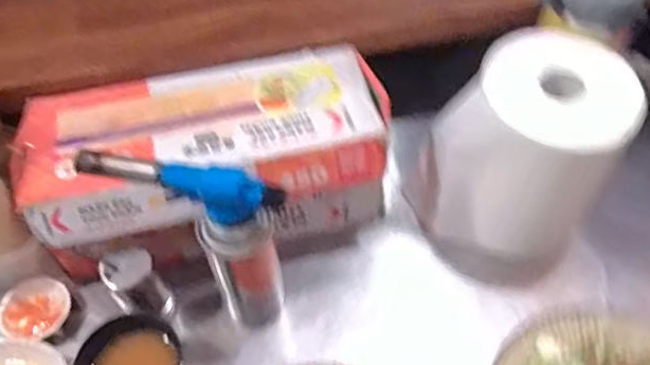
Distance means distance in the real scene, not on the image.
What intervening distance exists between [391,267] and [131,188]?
28.9cm

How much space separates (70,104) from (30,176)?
0.09 m

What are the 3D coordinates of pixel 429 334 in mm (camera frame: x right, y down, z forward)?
(108, 158, 628)

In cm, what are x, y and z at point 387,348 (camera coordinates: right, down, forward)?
(6.5, 17.2, 62.5)

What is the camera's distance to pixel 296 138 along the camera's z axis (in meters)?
0.59

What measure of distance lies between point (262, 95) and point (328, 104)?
72 millimetres

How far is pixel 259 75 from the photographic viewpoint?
0.65 m

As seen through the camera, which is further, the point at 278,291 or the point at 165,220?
the point at 278,291

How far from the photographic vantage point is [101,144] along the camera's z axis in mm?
590

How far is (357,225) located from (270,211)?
0.20 meters

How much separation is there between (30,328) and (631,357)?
59.7cm

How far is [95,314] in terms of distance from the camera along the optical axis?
2.145ft

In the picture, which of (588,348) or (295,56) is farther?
(295,56)

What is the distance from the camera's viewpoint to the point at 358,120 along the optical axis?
23.54 inches

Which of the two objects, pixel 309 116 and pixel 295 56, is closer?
pixel 309 116

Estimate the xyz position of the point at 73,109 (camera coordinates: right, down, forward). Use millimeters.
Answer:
(-258, -75, 620)

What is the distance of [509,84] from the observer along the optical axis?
565 millimetres

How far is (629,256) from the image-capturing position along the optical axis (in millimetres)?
684

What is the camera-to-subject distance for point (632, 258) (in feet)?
2.23

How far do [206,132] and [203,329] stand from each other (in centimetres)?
22.1

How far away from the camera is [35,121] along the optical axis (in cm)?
60.7
